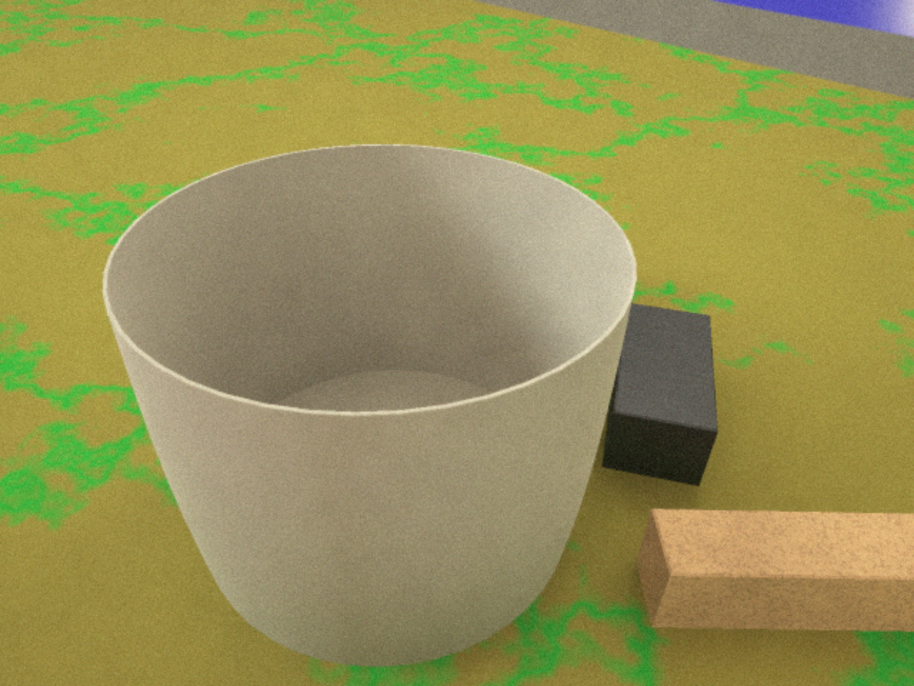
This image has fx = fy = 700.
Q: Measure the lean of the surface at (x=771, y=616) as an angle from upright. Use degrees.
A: 0
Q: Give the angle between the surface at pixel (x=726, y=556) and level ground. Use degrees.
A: 0
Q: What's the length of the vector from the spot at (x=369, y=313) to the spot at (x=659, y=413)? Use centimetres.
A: 13.6
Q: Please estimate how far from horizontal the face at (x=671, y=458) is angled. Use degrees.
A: 90
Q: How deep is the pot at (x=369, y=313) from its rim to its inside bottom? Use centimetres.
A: 11.2
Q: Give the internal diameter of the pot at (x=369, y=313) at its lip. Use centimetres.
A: 15.6
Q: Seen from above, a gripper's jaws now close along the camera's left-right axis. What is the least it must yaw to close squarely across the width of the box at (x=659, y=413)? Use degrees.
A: 13
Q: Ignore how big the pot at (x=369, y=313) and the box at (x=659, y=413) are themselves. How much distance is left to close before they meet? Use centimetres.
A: 1.5
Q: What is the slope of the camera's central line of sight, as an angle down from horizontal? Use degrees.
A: 37
